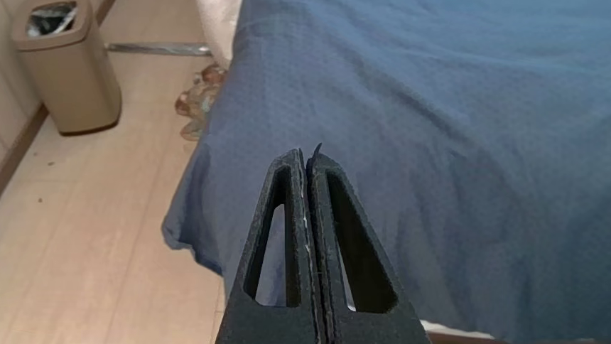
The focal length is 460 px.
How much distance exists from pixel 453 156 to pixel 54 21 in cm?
114.4

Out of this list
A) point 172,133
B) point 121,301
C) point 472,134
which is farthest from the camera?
point 172,133

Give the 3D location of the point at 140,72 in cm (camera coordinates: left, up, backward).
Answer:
(53.4, 31.9, -145.9)

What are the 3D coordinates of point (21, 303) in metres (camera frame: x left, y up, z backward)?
(0.654, -0.303, -1.001)

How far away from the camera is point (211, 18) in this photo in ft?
3.508

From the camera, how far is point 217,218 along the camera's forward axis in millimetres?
465

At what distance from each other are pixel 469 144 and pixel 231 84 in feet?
0.779

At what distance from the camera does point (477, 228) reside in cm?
44.0

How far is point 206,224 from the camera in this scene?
488 millimetres

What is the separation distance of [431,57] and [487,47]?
0.058 m

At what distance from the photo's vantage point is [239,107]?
453 millimetres

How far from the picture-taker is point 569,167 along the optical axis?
41.4 cm

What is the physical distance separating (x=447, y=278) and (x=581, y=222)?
0.415ft

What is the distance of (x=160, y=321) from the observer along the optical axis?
0.967 metres

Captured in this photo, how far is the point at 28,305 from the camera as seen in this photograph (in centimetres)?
99.6

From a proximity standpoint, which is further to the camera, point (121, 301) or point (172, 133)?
point (172, 133)

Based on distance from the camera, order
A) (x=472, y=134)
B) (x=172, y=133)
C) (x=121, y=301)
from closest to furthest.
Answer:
(x=472, y=134) → (x=121, y=301) → (x=172, y=133)

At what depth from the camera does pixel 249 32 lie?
533mm

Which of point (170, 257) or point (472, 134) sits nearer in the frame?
point (472, 134)

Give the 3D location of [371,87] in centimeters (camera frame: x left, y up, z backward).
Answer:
(-6.0, 7.7, -43.4)

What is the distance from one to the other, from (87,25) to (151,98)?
0.324 meters

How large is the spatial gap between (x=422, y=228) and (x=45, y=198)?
3.510 feet

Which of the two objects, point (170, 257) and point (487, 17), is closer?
point (487, 17)
